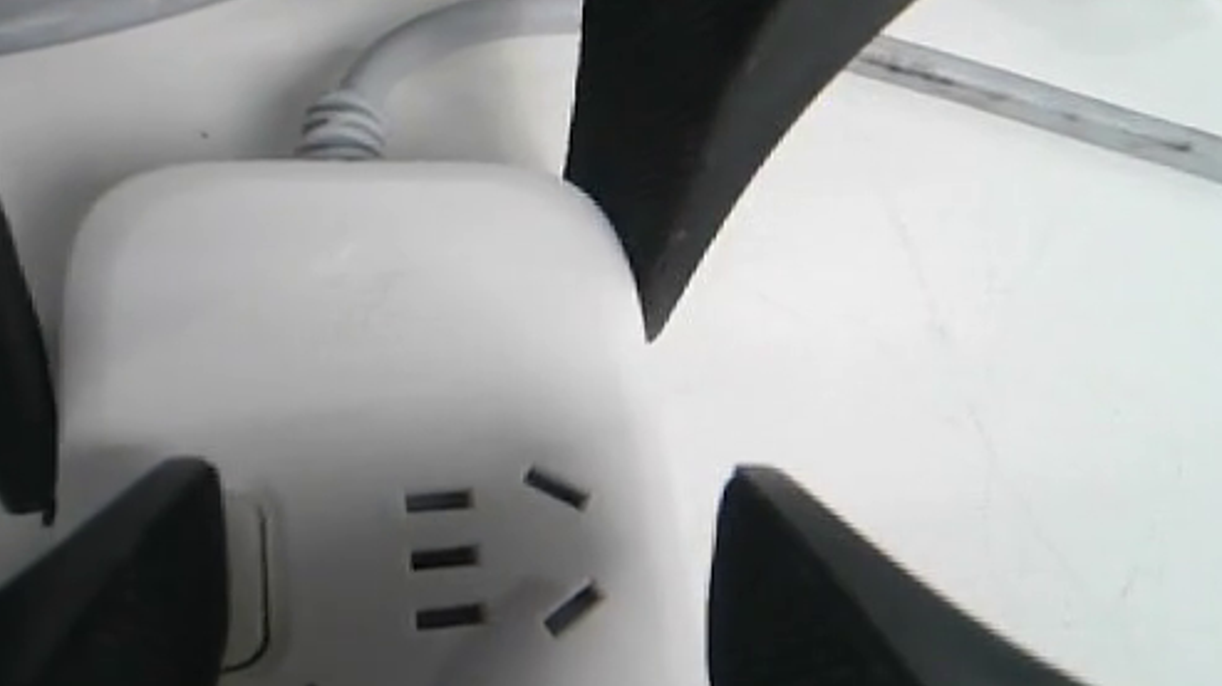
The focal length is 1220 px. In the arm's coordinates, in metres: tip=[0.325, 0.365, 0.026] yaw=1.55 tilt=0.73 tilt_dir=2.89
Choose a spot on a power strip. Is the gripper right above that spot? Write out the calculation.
Power strip: pixel (397, 347)
Going straight down, the gripper lands at: (449, 633)
Gap right in the image ≈ -0.006 m
Gap up in the image ≈ 0.031 m
Image right, in the arm's axes = (cos(yaw), sin(yaw)) = (cos(1.55), sin(1.55)) = (0.021, 1.000)
Image up, in the arm's axes = (-sin(yaw), cos(yaw)) = (-1.000, 0.021)
Move = gap right · image right + gap up · image up = -0.006 · (0.021, 1.000) + 0.031 · (-1.000, 0.021) = (-0.031, -0.005) m
New position = tip + move = (0.325, 0.365) + (-0.031, -0.005) = (0.294, 0.360) m
Length of the move = √((-0.031)² + (-0.005)²) = 0.031 m
Lined up (within 0.02 m)? 0.031 ≥ 0.02, so no
